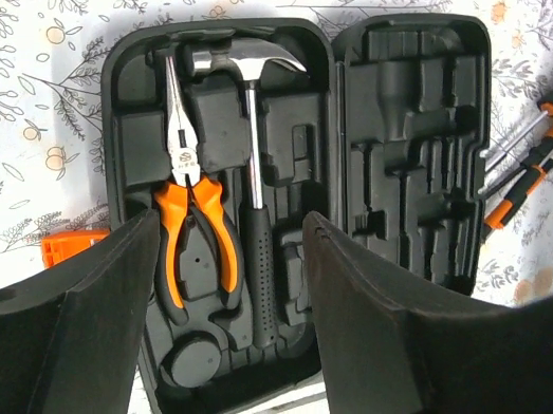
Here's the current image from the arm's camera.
### How far forward is the tool case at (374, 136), measured from the fingertips along where the gripper points? (in centimeters) Answer in JSON.
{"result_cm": 12.9}

### Q: lateral offset of the hammer from the end effector's fingertips. (in centimeters) Answer in JSON. Count right as positive.
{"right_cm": 0.7}

### With 3 cm more along my pointing direction, would I still be short of the orange-and-black-handled pliers at (171, 198)? Answer in JSON.
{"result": true}

### Can you tell how far the hammer is from the camera? (in centimeters) Answer in JSON.
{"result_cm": 23.9}

